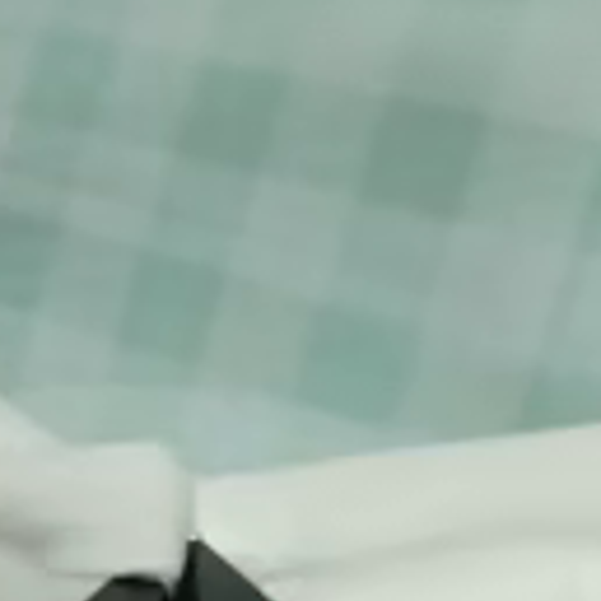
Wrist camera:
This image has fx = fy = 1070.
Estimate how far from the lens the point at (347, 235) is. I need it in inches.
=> About 16.0 in.
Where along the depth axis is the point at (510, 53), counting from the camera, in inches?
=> About 15.7 in.
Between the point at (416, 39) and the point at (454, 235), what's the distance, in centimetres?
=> About 7.6 cm.
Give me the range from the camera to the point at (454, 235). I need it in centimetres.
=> About 39.5 cm.
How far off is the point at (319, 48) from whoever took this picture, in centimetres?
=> About 42.1 cm.
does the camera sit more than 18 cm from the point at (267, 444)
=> Yes.
